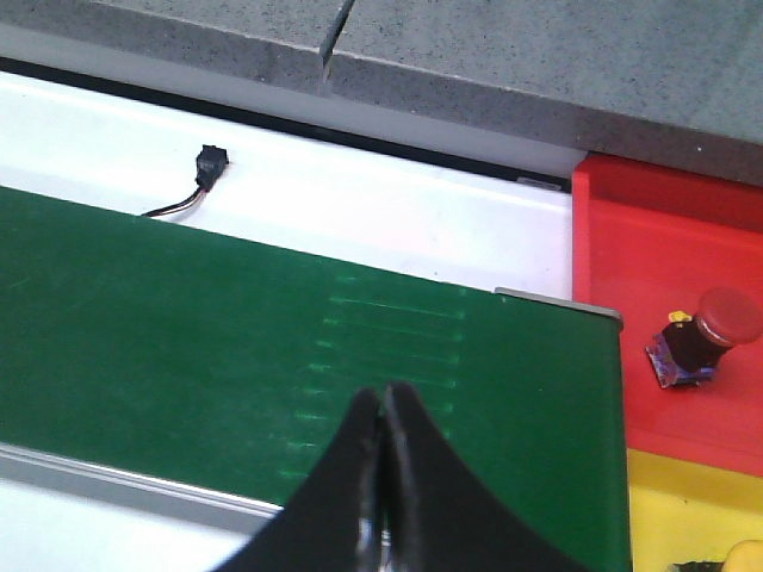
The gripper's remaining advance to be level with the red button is 8.6 in.
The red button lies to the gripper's right.
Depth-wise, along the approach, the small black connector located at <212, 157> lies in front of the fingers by 15.3 in.
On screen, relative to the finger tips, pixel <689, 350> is higher.
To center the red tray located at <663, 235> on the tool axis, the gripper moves 9.3 in to the right and 2.8 in down.
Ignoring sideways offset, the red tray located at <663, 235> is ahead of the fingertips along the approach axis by 14.4 in.
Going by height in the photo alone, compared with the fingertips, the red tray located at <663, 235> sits higher.
